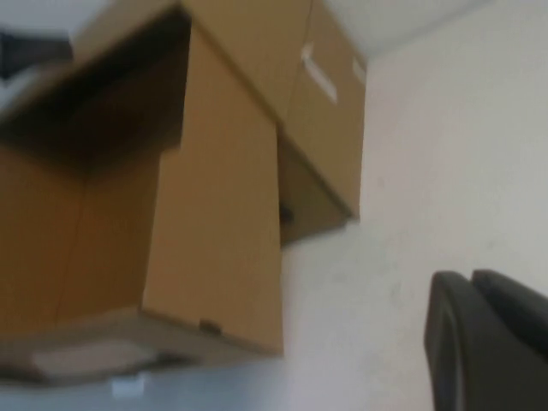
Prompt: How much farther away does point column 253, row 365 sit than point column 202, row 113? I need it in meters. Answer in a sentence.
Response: That's about 0.120 m.

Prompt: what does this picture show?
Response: a blurry, tilted view of brown cardboard boxes, one of them open, on a pale surface, with dark gripper fingers at the lower right.

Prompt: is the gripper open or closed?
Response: looks closed, or nearly so

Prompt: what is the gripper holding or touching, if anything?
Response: it doesn't seem to be holding or touching anything.

